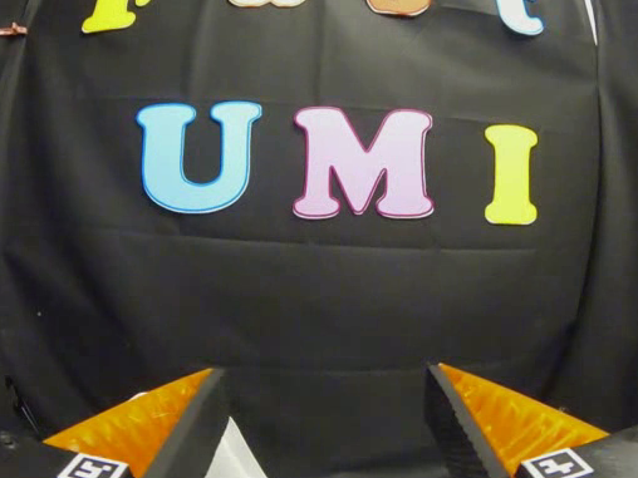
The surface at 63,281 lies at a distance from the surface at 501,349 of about 123 centimeters.
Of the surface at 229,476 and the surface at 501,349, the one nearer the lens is the surface at 229,476.
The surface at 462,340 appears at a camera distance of 105 centimeters.
